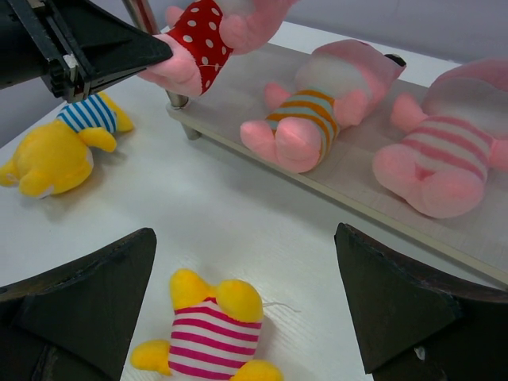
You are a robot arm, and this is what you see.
**Suppose a robot must pull the pink-striped pink toy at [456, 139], not push it, so it ends up further off-centre in the image. Which side of the pink-striped pink toy should the gripper hold, right or left?
A. left
B. right**
B. right

**If the image were mistakenly rotated 180 degrees, which side of centre would the pink-striped pink toy land on, left or right?
A. left
B. right**
A. left

